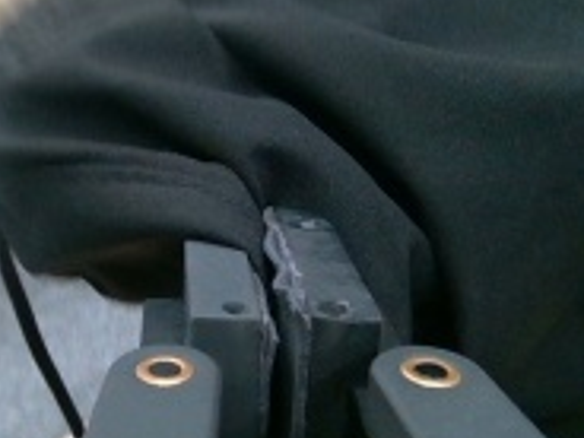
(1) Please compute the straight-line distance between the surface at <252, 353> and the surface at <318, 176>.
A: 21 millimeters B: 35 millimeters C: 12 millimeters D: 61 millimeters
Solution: B: 35 millimeters
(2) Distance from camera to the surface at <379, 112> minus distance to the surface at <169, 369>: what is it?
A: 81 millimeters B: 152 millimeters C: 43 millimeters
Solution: C: 43 millimeters
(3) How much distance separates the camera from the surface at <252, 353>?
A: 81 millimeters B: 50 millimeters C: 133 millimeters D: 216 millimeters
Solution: A: 81 millimeters
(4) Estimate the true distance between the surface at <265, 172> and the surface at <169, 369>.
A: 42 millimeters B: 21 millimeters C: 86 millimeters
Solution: A: 42 millimeters
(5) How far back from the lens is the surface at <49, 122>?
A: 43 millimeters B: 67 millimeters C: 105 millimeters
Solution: C: 105 millimeters
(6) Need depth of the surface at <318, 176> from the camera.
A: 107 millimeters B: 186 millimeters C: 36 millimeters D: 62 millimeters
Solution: A: 107 millimeters
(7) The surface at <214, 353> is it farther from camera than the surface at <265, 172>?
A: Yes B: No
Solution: B: No
